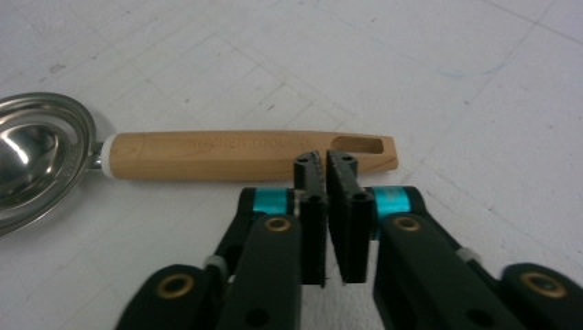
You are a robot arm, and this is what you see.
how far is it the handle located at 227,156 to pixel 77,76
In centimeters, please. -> Roughly 11.3 cm in a straight line.
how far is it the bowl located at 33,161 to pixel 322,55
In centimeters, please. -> Roughly 14.8 cm in a straight line.
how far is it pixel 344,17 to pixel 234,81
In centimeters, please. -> Roughly 8.1 cm in a straight line.
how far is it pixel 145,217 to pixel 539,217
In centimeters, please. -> Roughly 16.5 cm in a straight line.
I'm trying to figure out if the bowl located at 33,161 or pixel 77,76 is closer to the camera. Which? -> The bowl located at 33,161 is closer.
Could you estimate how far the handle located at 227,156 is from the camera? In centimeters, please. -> About 12.2 cm.
